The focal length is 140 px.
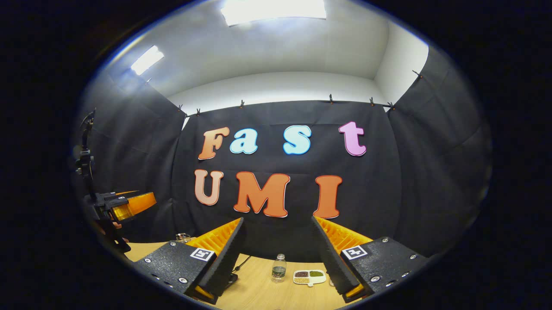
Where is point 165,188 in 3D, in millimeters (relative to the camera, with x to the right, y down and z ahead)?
(-846, 263, 770)

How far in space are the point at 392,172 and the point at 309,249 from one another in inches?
29.54

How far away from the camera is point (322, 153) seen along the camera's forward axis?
2.531ft

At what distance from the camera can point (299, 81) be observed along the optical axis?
6.547 ft

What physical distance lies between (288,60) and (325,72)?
0.715 meters

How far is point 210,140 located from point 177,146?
1.169 feet

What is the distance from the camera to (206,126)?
104.5 cm

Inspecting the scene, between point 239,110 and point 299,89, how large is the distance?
1389 mm

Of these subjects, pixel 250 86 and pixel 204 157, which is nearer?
pixel 204 157

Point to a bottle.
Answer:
(279, 268)

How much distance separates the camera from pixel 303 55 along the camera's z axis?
162.4 centimetres

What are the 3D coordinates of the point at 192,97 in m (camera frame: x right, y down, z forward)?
(-1.819, -1.514, 2.312)

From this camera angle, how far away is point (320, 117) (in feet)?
2.806

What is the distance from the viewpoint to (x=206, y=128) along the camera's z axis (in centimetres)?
103.8

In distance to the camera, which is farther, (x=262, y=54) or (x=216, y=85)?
(x=216, y=85)

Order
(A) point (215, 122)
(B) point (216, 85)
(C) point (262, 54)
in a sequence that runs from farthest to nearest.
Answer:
(B) point (216, 85), (C) point (262, 54), (A) point (215, 122)

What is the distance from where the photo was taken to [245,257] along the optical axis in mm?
628

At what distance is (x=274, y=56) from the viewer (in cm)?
173.4
